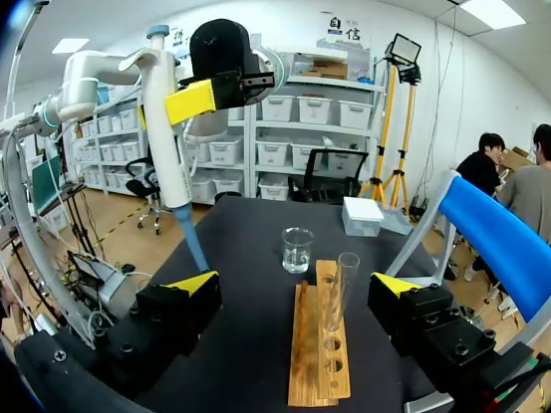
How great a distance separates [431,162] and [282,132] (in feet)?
6.047

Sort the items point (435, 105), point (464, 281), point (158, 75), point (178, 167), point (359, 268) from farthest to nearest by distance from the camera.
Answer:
point (435, 105), point (464, 281), point (359, 268), point (178, 167), point (158, 75)

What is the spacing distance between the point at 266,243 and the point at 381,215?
331mm

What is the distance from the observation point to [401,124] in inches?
75.32

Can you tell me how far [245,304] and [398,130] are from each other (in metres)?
2.358

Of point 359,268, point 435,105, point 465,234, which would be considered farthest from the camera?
point 435,105

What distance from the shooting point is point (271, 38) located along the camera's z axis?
5.893ft

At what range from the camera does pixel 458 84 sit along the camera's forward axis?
4.870 feet

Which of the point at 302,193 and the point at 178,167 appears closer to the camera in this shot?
the point at 178,167

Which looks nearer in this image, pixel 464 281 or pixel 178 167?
pixel 178 167

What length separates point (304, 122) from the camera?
1714 mm

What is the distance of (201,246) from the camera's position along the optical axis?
519mm

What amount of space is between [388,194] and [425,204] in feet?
2.068

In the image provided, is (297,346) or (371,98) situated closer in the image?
(297,346)

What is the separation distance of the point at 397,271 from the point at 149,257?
177.5cm

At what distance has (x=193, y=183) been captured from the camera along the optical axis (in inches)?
81.96

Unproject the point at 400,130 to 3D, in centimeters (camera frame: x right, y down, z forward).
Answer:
(137.4, -85.2, 194.2)

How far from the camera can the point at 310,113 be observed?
1.658 meters

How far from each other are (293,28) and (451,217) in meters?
2.467

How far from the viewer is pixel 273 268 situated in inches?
18.15

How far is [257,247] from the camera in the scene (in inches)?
20.72

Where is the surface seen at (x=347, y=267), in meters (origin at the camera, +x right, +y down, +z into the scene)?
(0.065, 0.056, 0.180)

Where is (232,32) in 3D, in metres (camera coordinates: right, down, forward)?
(-0.052, -0.184, 0.164)
